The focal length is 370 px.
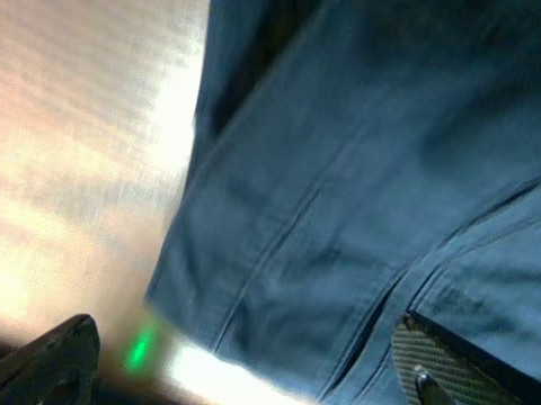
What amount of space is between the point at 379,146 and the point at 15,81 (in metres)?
0.144

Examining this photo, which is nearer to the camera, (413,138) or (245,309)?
(413,138)

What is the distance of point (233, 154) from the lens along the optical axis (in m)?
0.146

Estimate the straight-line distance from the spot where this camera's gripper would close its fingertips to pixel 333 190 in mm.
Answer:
78

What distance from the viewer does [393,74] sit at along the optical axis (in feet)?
0.409

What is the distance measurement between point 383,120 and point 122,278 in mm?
154

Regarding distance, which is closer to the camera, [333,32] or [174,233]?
[333,32]

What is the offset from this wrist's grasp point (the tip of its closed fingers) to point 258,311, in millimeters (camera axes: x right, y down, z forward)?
(1, 25, 103)

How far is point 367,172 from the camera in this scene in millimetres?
148

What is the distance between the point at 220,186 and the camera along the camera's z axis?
0.155 m

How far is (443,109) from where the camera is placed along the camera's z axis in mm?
131

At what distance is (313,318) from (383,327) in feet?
0.120

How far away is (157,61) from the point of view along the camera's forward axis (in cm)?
12.8

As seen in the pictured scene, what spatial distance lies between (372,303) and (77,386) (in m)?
0.143

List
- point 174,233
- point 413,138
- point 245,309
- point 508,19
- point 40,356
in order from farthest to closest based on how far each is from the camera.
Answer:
point 245,309 > point 174,233 > point 413,138 > point 508,19 > point 40,356

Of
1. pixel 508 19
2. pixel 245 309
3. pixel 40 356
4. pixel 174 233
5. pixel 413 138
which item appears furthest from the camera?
pixel 245 309

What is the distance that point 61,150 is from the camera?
153 millimetres

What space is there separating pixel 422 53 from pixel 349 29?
25 millimetres

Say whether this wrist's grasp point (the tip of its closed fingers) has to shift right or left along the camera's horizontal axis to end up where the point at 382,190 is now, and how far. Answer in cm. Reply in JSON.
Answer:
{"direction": "right", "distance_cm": 5.3}

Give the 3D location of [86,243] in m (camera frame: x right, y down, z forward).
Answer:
(-0.096, 0.021, 0.184)

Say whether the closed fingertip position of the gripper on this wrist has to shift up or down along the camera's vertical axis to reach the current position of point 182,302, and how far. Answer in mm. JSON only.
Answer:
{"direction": "down", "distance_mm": 22}

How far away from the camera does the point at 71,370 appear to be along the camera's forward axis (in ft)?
0.260

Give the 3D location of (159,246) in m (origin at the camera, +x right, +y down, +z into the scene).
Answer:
(-0.056, 0.022, 0.180)

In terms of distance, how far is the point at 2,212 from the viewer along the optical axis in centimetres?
17.8

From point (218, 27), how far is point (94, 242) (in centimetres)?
12.5

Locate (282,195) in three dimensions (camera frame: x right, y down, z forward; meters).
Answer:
(0.005, -0.003, 0.156)

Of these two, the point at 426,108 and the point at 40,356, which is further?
the point at 426,108
